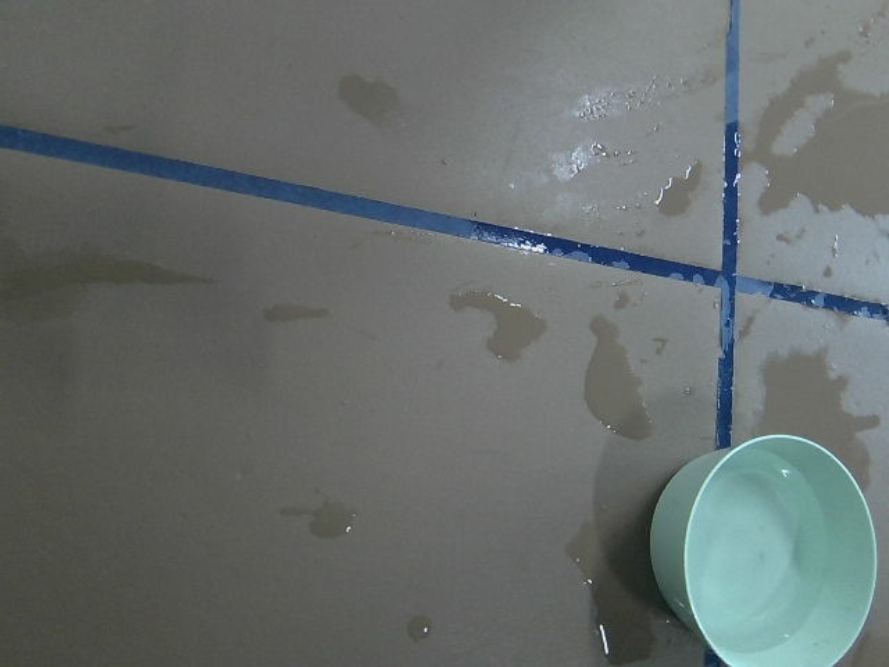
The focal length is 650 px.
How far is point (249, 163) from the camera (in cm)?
30.1
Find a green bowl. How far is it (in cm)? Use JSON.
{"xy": [764, 542], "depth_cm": 35.9}
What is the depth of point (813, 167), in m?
0.41
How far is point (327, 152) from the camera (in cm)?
31.3
